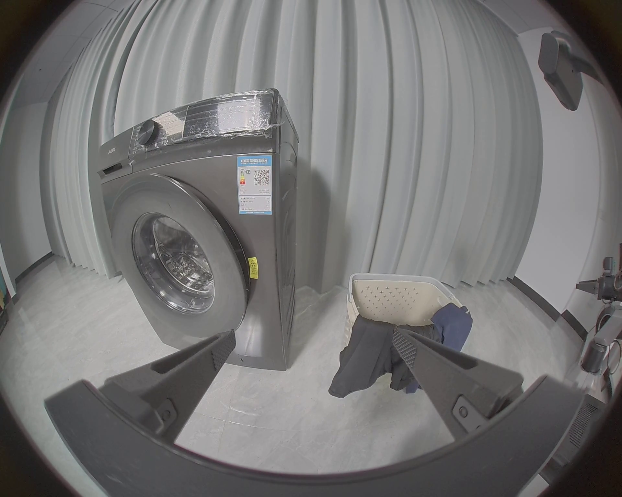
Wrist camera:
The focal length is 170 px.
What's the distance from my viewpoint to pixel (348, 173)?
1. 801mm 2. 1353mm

1

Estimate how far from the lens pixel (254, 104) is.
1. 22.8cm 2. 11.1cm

1

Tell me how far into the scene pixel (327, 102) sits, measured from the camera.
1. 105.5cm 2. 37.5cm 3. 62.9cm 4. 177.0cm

3

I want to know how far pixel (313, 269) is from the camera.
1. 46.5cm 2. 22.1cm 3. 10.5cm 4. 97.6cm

4

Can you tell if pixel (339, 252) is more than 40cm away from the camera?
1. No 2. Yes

2

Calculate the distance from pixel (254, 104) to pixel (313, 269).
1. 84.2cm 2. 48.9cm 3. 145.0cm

1

